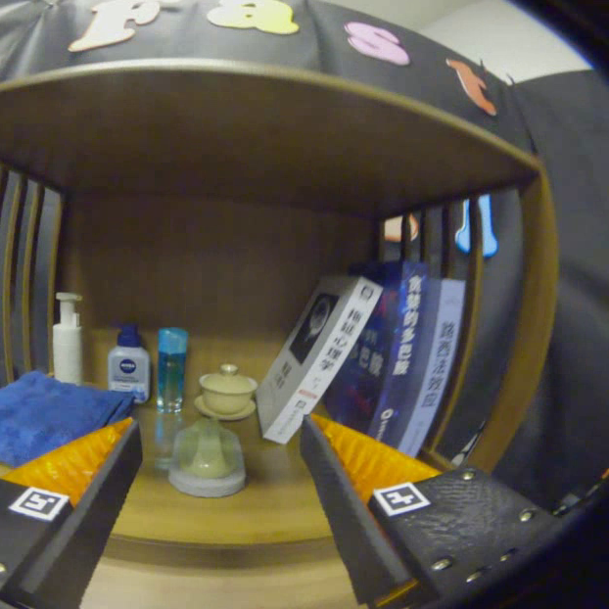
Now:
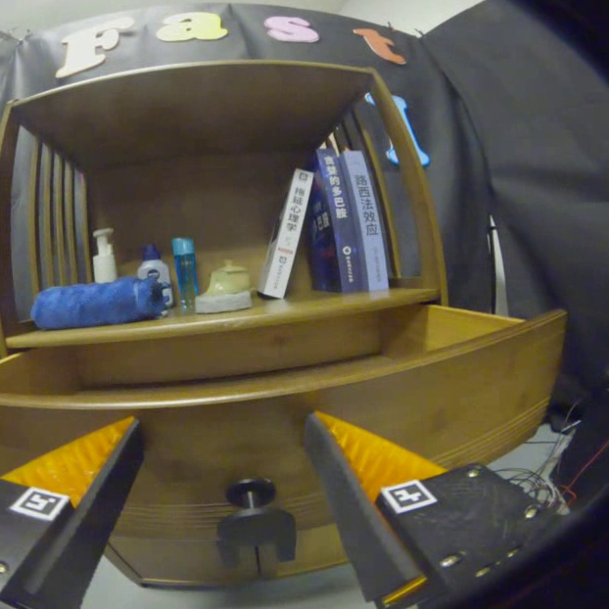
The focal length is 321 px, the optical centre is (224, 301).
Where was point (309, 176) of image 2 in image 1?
[375, 293]
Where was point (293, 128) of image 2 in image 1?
[363, 193]
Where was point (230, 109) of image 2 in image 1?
[292, 156]
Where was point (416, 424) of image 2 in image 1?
out of view
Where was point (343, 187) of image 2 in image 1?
[418, 331]
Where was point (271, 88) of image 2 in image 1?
[376, 144]
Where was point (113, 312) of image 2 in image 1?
hidden
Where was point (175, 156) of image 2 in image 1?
[189, 194]
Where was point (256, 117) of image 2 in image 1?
[325, 173]
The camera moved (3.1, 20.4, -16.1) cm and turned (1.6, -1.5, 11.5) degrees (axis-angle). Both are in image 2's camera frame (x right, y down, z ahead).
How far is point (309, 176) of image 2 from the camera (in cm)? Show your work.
Match in image 1: (375, 293)
Lens distortion: too large to triangulate
Depth by eye ≈ 49.5 cm
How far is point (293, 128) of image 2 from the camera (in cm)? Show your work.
Match in image 1: (363, 193)
Lens distortion: too large to triangulate
Depth by eye ≈ 53.3 cm
